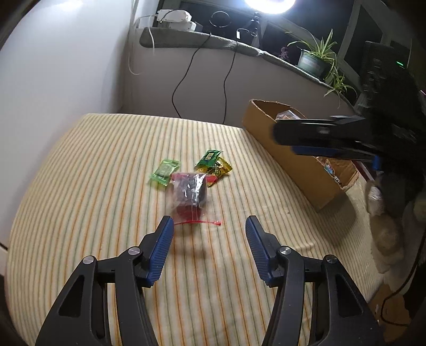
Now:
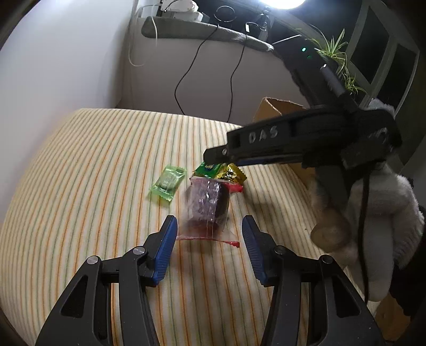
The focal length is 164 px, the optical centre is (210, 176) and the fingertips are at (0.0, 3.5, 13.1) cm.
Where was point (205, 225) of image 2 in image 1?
[189, 211]
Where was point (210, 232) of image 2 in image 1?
[194, 216]
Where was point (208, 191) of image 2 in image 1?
[189, 182]
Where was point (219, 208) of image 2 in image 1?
[201, 195]
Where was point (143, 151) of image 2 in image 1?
[144, 147]
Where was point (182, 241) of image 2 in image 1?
[175, 226]
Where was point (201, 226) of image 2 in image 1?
[187, 212]
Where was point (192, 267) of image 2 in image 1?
[184, 249]
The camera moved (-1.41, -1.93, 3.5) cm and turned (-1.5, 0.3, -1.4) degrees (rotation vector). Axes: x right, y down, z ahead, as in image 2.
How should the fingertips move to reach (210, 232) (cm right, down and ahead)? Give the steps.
Same point in image 1: (194, 216)
Lens distortion: too large to triangulate
Depth ≈ 11.2 cm
Right of the camera ≈ 0.0 cm
Down from the camera ≈ 4.0 cm
From the fingertips = (right, down, depth) − fingertips = (0.0, 4.0, 11.2) − (0.0, 3.5, 13.1) = (0.0, 0.5, -1.9) cm
Between the fingers? yes
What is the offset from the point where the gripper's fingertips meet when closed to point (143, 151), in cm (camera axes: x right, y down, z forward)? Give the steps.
Same point in image 1: (144, 147)
Lens distortion: small
With the camera's turn undone = (144, 147) rotated by (1.5, -0.3, 1.4) degrees = (143, 141)
Parallax in y = 141 − 151 = -10 px
Pixels from centre = 141 − 176 = -35 px
Depth = (focal length × move down − pixels from centre × move ahead) / parallax = (164 × (-1.93) − (-35) × 3.5) / (-10) = (-316.52 − (-122.5)) / (-10) = -194.02 / (-10) = 19.4 cm
Right of the camera ≈ -8.5 cm
Down from the camera ≈ -3.3 cm
From the fingertips = (right, down, depth) − fingertips = (-8.5, -3.3, 19.4) − (0.0, 3.5, 13.1) = (-8.5, -6.8, 6.3) cm
Between the fingers? no
